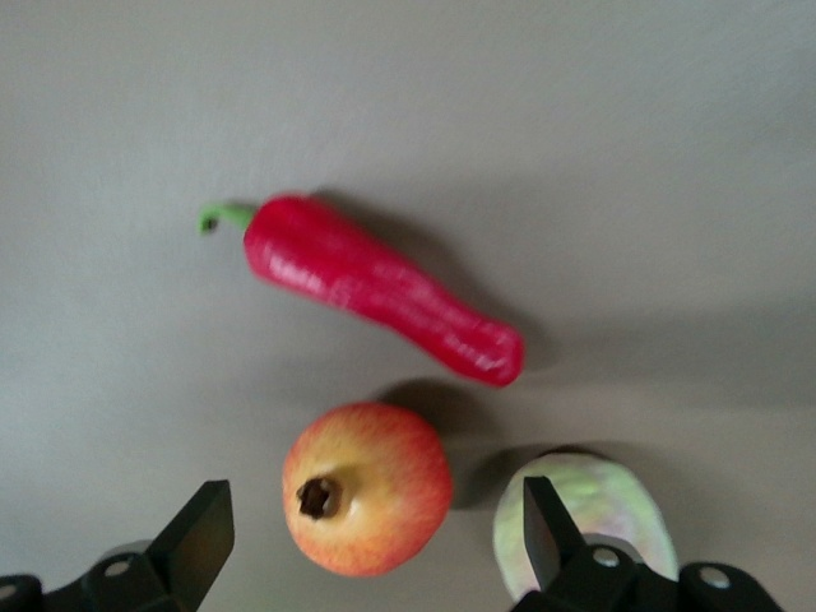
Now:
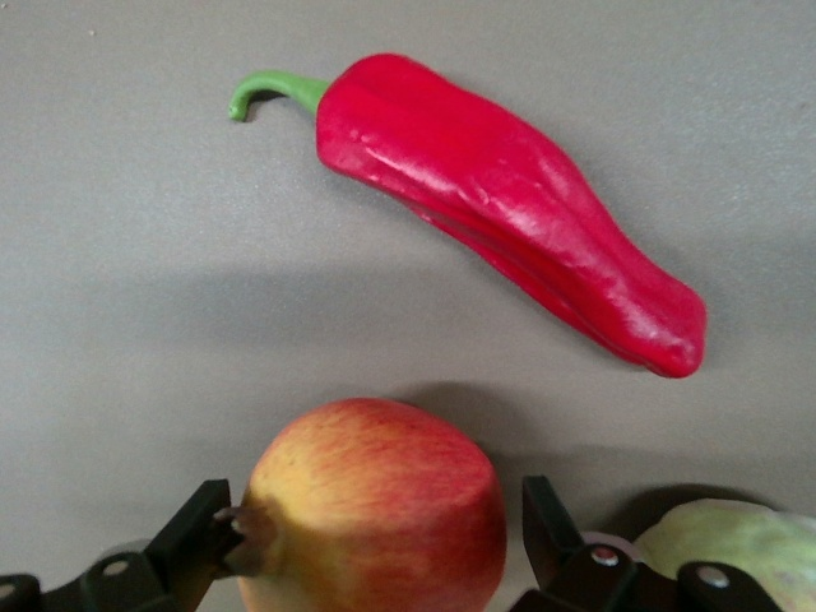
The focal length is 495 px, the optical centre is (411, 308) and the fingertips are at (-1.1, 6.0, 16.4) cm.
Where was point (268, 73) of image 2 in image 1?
[215, 205]
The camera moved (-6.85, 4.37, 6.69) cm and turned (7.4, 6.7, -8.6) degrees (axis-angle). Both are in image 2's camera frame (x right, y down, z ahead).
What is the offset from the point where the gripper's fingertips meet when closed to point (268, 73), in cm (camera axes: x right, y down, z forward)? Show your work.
In image 1: (215, 205)
Lens distortion: small
Without the rotation = (215, 205) rotated by (-7.4, -6.7, 8.6) degrees = (164, 233)
Disparity in y = 233 − 73 = 160 px
Pixels from centre = 233 − 308 = -75 px
Depth = (focal length × move down − pixels from centre × move ahead) ÷ disparity = (495 × 4.37 − (-75) × 6.69) ÷ 160 = (2163.15 − (-501.75)) ÷ 160 = 2664.9 ÷ 160 = 16.7 cm
Right of the camera = (x − centre x) × depth ÷ focal length = (268 − 411) × 16.7 ÷ 495 = -4.8 cm
Down from the camera = (y − centre y) × depth ÷ focal length = (73 − 308) × 16.7 ÷ 495 = -7.9 cm
Offset = (right, down, depth) − fingertips = (-4.8, -7.9, 16.7) − (-1.1, 6.0, 16.4) = (-3.7, -13.9, 0.3) cm
Between the fingers? no
